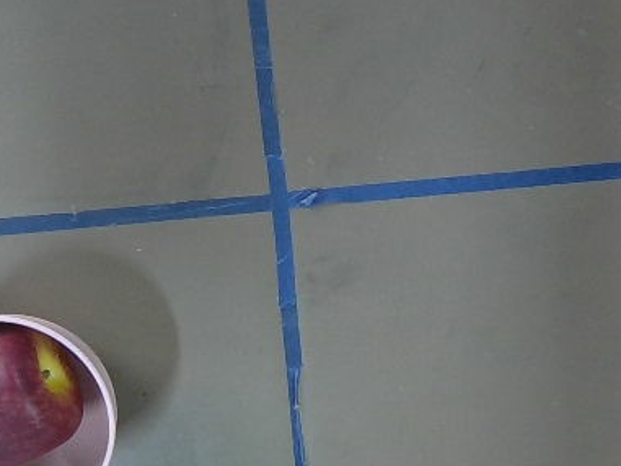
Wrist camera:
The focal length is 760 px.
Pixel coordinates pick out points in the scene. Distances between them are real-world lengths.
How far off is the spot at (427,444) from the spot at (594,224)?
~0.168m
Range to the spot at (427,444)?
~0.462m
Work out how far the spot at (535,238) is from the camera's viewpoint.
~0.446m
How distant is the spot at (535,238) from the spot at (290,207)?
~0.146m
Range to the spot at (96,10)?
~0.430m
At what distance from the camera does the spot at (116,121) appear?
~0.438m
